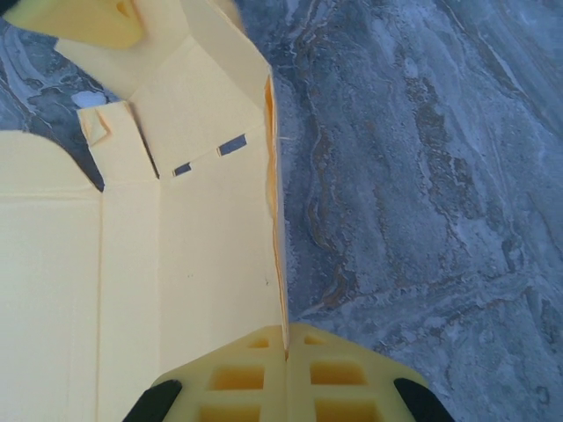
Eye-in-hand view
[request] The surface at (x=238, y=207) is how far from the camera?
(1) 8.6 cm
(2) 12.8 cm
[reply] (2) 12.8 cm
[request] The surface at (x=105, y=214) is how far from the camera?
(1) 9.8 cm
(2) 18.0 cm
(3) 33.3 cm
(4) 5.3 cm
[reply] (2) 18.0 cm
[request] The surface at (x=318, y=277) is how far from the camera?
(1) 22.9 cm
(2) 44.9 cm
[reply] (1) 22.9 cm
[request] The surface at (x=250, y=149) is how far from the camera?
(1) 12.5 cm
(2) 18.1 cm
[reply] (1) 12.5 cm
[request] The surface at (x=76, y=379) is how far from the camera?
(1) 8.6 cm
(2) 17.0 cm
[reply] (2) 17.0 cm
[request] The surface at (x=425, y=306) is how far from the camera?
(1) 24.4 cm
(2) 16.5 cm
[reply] (1) 24.4 cm
